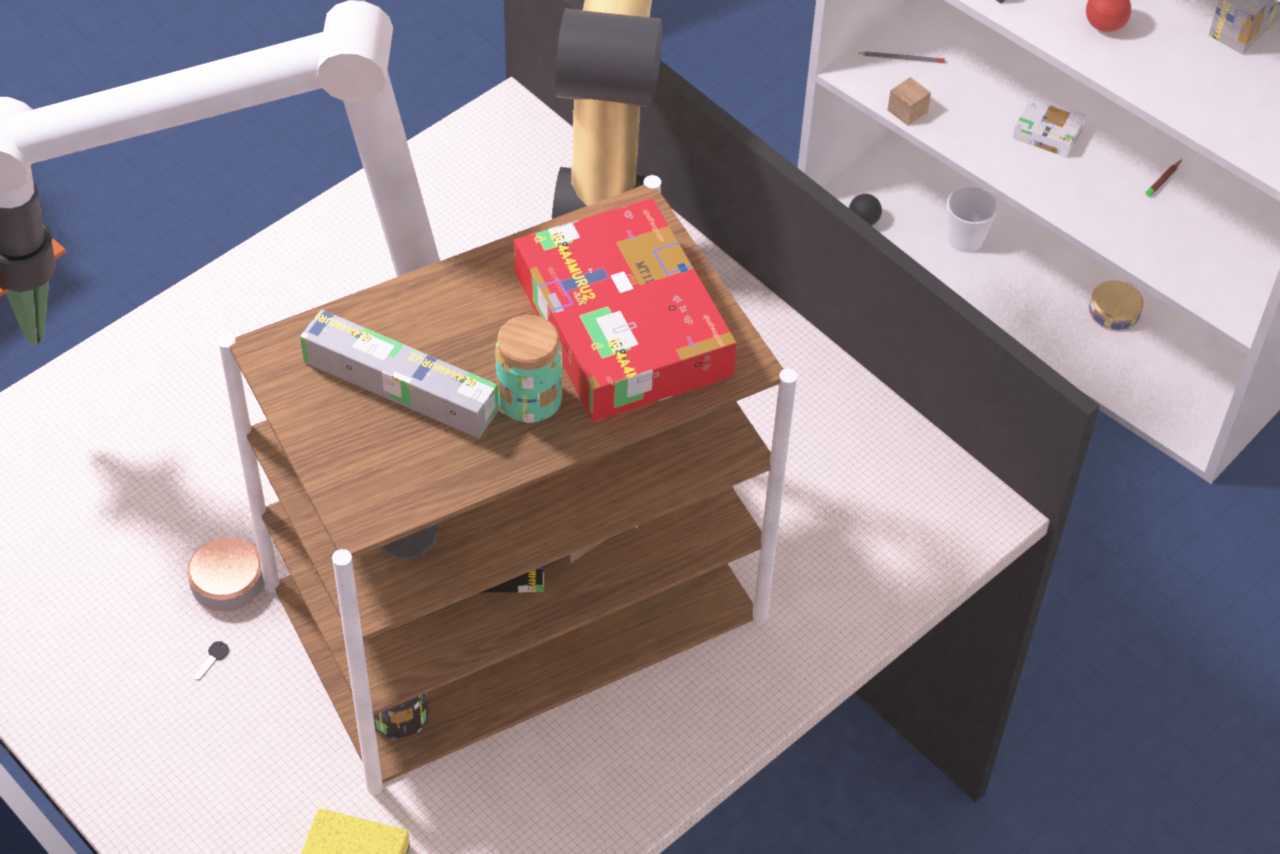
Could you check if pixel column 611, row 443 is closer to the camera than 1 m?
nope
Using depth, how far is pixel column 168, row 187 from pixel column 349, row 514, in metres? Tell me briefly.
Estimated: 1.93 m.
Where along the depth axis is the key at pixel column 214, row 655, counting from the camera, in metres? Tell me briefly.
About 2.66 m from the camera.
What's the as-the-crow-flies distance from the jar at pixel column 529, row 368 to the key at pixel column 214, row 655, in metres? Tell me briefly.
Roughly 0.65 m in a straight line.
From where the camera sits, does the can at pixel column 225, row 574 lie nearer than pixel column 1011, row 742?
yep
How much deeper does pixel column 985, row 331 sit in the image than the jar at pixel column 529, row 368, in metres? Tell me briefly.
About 0.46 m.
